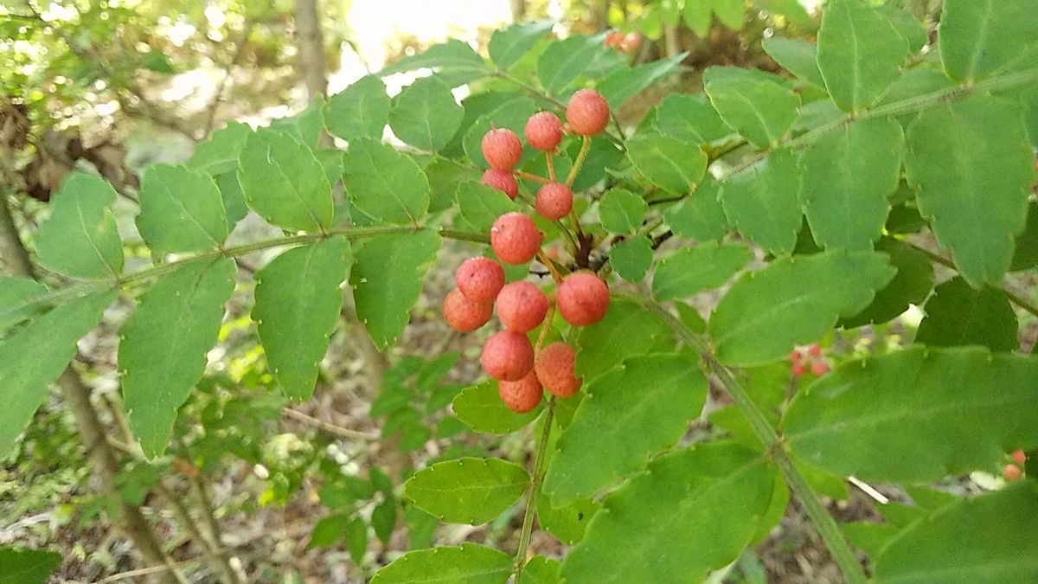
As for the surface at 197,188 and the green leaflet at 675,517, the farther away is the surface at 197,188.
From the lens, the shaded leaf at 170,345 is about 4 in away.
The picture puts the red berry cluster at 521,248 at a depth of 4 in.
From the look of it, the surface at 689,471 is 3 in from the camera.
